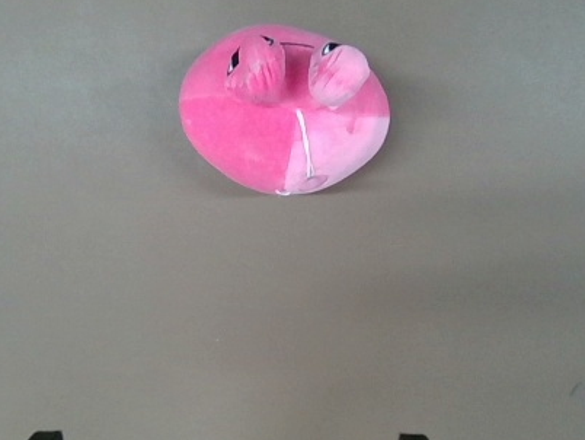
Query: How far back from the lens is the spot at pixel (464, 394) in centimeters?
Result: 64.8
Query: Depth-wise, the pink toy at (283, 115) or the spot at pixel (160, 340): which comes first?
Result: pink toy at (283, 115)
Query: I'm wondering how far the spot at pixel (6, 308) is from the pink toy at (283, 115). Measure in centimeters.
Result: 40.9
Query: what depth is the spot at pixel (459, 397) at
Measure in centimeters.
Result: 64.8
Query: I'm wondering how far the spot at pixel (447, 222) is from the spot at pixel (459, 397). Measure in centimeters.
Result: 20.6
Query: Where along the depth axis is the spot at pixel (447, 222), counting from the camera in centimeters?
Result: 61.6
